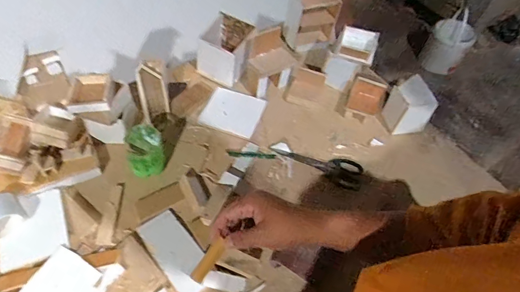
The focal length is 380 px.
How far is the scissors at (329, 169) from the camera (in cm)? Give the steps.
Edge pixels: (270, 148), (362, 178)
Real size across the line of sight ≈ 16.1 cm
Apparent size = √((362 - 270)² + (178 - 148)²) = 97 px
Depth = focal length × real size / apparent size = 380 × 16.1 / 97 = 63.1 cm
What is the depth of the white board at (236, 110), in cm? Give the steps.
Edge pixels: (206, 104), (259, 122)
Real size across the line of sight ≈ 10.3 cm
Apparent size = √((259 - 206)² + (122 - 104)²) = 56 px
Depth = focal length × real size / apparent size = 380 × 10.3 / 56 = 69.9 cm
